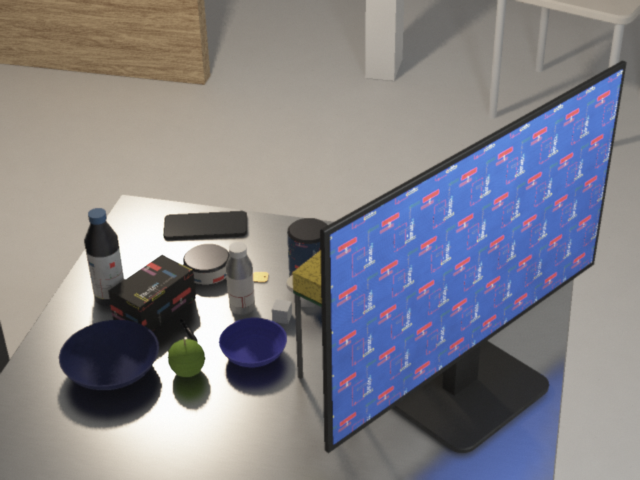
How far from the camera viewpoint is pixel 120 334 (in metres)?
1.866

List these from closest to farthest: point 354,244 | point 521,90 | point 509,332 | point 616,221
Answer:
point 354,244
point 509,332
point 616,221
point 521,90

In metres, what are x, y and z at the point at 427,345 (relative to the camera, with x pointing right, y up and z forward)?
(0.153, -0.150, 1.604)

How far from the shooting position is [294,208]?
10.974ft

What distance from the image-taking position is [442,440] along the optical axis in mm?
1677

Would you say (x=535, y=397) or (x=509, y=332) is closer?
(x=535, y=397)

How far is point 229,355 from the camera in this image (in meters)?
1.831

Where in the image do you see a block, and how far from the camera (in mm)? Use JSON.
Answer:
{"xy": [282, 311], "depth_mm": 1894}

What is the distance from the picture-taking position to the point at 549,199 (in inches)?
65.66

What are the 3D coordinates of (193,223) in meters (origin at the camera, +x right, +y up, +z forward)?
(-0.239, 0.031, 2.135)

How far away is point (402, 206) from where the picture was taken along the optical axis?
55.53 inches

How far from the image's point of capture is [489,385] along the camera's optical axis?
176.7 centimetres

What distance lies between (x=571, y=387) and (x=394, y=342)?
4.267ft

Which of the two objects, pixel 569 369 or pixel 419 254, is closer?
pixel 419 254

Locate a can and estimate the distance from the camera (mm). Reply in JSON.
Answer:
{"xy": [207, 263], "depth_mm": 1990}

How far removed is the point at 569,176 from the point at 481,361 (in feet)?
1.106

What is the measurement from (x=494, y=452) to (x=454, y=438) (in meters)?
0.062

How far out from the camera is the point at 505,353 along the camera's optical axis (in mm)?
1826

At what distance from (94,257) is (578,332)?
4.738ft
